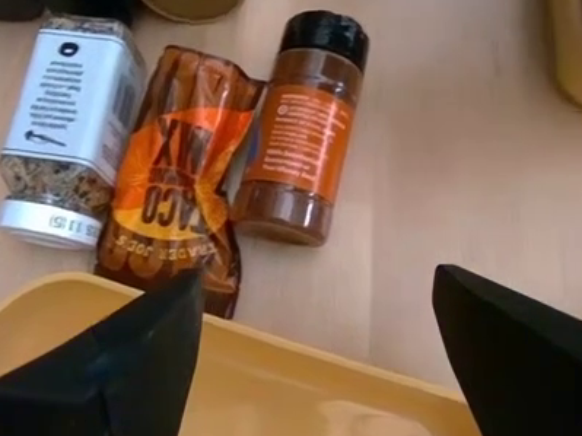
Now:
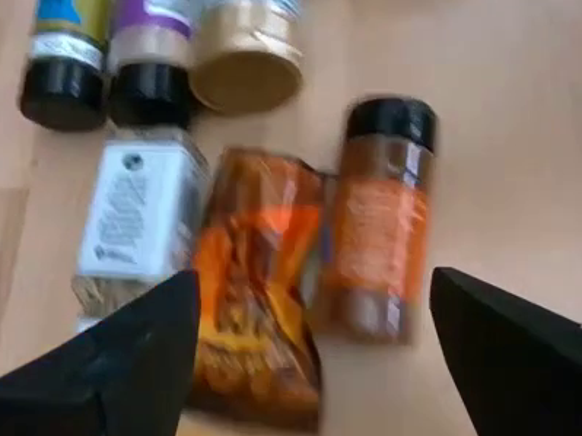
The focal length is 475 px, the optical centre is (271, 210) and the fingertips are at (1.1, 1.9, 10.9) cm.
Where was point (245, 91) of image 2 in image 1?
out of view
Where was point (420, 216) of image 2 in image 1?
[343, 125]
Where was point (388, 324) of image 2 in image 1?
[306, 220]
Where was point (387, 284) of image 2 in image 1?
[307, 183]
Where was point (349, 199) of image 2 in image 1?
[279, 105]
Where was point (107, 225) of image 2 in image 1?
[37, 107]
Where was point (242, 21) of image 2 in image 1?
out of view
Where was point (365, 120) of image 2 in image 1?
[301, 31]
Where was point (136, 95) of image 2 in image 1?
out of view
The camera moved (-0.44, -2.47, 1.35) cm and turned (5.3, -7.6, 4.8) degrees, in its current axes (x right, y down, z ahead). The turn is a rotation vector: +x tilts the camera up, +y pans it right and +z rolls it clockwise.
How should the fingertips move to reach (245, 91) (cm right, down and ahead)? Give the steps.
In image 1: out of view, so can't triangulate
Depth by eye ≈ 25.5 cm
Right of the camera = (x − centre x) × depth / focal length = (245 − 271) × 25.5 / 475 = -1.4 cm
Down from the camera = (y − centre y) × depth / focal length = (91 − 210) × 25.5 / 475 = -6.4 cm
From the fingertips = (right, down, depth) − fingertips = (-1.4, -6.4, 25.5) − (1.1, 1.9, 10.9) = (-2.5, -8.3, 14.6) cm
If I closed now, would that point be between the fingertips? no
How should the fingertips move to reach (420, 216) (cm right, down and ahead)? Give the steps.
In image 1: (343, 125)
Lens distortion: small
Corrected for the turn = (343, 125) rotated by (-5.3, 7.6, -4.8) degrees = (402, 160)
Parallax in y = 160 − 216 = -56 px
Pixels from centre = 160 − 210 = -50 px
Depth = (focal length × move down − pixels from centre × move ahead) / parallax = (475 × (-2.47) − (-50) × 1.35) / (-56) = (-1173.25 − (-67.5)) / (-56) = -1105.75 / (-56) = 19.7 cm
Right of the camera = (x − centre x) × depth / focal length = (420 − 271) × 19.7 / 475 = 6.2 cm
Down from the camera = (y − centre y) × depth / focal length = (216 − 210) × 19.7 / 475 = 0.2 cm
From the fingertips = (right, down, depth) − fingertips = (6.2, 0.2, 19.7) − (1.1, 1.9, 10.9) = (5.1, -1.7, 8.8) cm
If I closed now, would that point be between the fingertips? no
